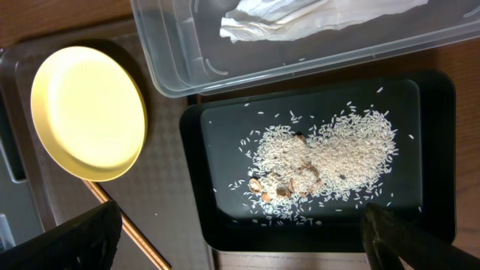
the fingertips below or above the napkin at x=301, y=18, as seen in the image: Below
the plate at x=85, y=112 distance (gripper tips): 13.5 inches
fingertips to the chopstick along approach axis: 8.1 inches
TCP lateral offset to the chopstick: Left by 6.5 inches
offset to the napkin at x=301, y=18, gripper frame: Right by 2.5 inches, then up by 3.0 inches, then forward by 7.8 inches
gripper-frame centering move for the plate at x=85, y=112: Left by 8.7 inches, then down by 1.8 inches
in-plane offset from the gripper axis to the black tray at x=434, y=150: Right by 8.1 inches, then down by 1.9 inches
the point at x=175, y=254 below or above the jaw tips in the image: Below
